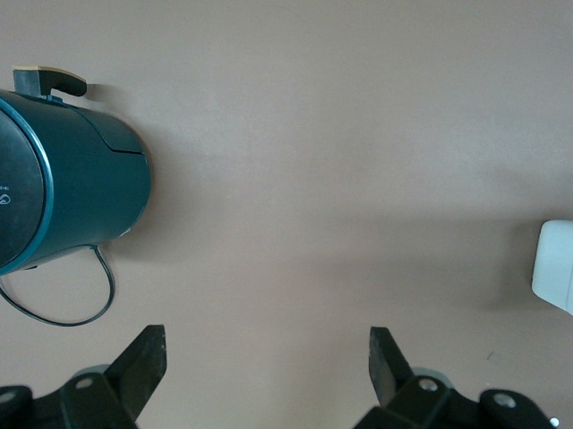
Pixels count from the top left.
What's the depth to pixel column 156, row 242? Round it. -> 0.63 meters
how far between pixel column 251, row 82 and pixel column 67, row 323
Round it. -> 0.56 meters
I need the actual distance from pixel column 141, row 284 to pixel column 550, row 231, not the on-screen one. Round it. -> 0.73 meters
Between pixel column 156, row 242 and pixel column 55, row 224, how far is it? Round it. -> 0.25 meters
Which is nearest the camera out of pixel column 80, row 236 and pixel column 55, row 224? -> pixel column 55, row 224
